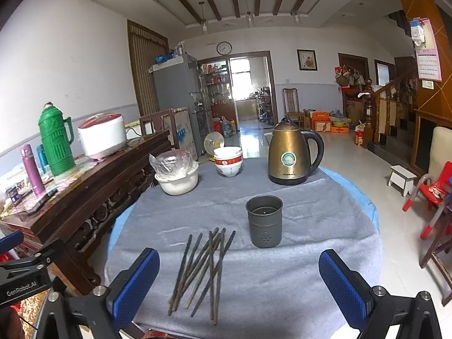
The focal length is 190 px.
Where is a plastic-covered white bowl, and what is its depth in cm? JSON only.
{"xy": [177, 177], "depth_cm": 67.5}
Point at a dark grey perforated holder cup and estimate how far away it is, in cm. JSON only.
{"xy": [265, 221], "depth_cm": 39.1}
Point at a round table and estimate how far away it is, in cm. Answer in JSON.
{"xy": [312, 238], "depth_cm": 43.2}
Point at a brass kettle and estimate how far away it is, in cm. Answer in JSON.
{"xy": [292, 157], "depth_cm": 63.4}
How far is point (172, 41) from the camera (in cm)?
315.4
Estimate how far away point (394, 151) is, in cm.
212.6
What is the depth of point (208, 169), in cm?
93.2
